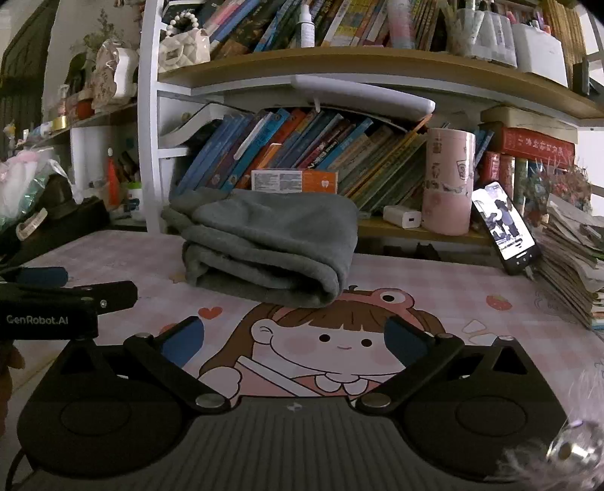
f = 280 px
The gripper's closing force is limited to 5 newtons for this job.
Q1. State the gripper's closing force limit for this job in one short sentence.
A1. The closing force limit is 5 newtons.

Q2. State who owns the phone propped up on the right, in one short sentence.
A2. I can't tell who owns the phone from the photo.

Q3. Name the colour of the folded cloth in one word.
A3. Grey

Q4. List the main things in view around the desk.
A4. Books, folded cloth, phone, cylindrical container, shelves, cartoon mat, gripper

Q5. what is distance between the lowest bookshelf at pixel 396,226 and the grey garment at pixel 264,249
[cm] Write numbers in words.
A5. Twenty-four centimetres.

